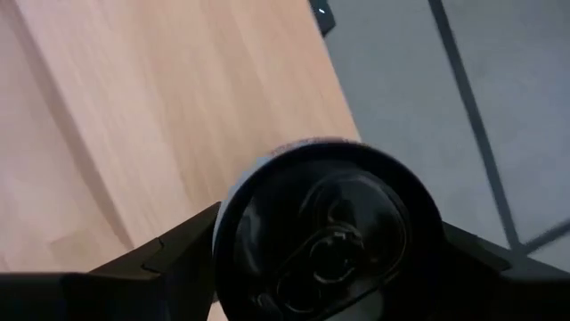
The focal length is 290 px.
Input: How far away from the viewer does the point at <46, 183> sit? Answer in a sentence.
Output: The camera is separated from the point at <46, 183> by 0.33 m.
Input: i need the depth for the silver can @ <325, 241>
Answer in a sentence.
Output: The range from the camera to the silver can @ <325, 241> is 0.08 m.
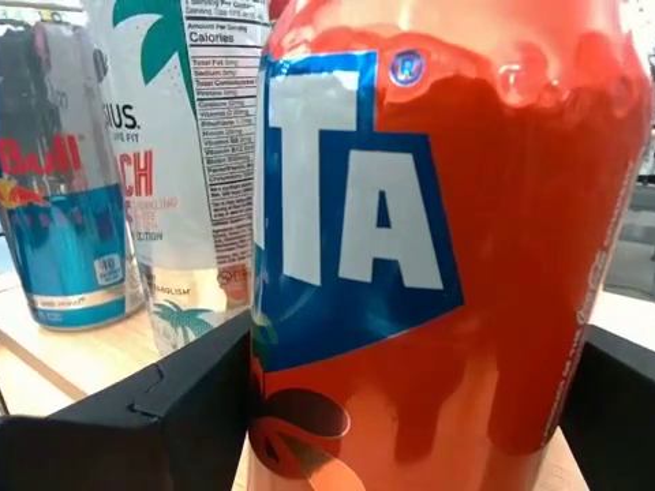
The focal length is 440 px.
Input: How far away from the viewer does the blue can @ <59, 191> sit? Answer in a sentence.
Output: The camera is separated from the blue can @ <59, 191> by 0.19 m.
Input: i need the depth for the white can @ <182, 162>
Answer in a sentence.
Output: The range from the camera to the white can @ <182, 162> is 0.14 m.
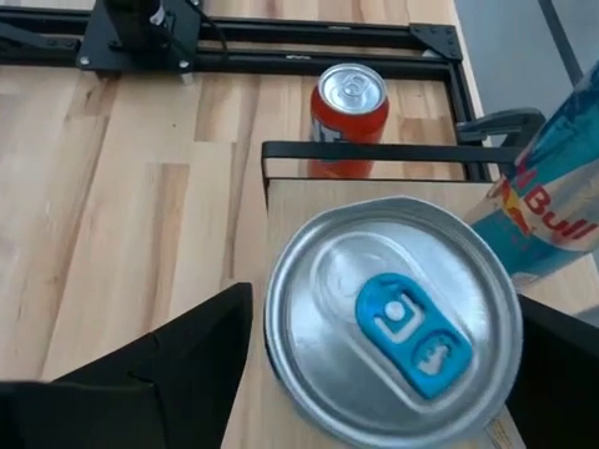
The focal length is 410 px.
Input: How far away from the viewer does the point at <327, 119> sit? Answer in a sentence.
Output: The camera is separated from the point at <327, 119> by 0.32 m.
Input: i need the depth for the point at <200, 316>
Answer in a sentence.
Output: The range from the camera to the point at <200, 316> is 0.08 m.
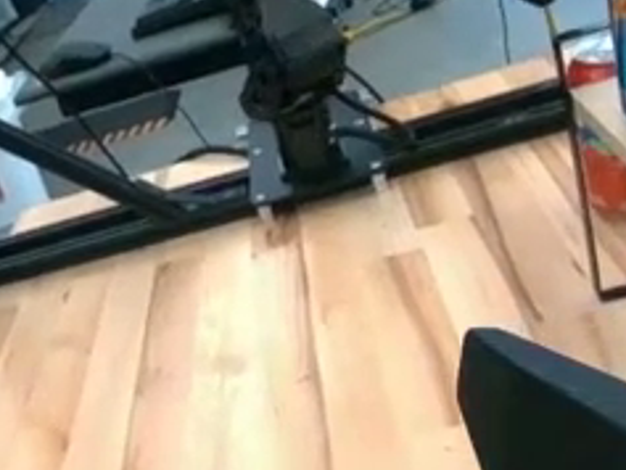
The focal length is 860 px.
Input: How far away from the viewer does the point at <331, 413> sit? Answer in a sentence.
Output: The camera is separated from the point at <331, 413> by 0.56 m.
Input: i need the depth for the point at <624, 40>
Answer in a sentence.
Output: The range from the camera to the point at <624, 40> is 0.45 m.
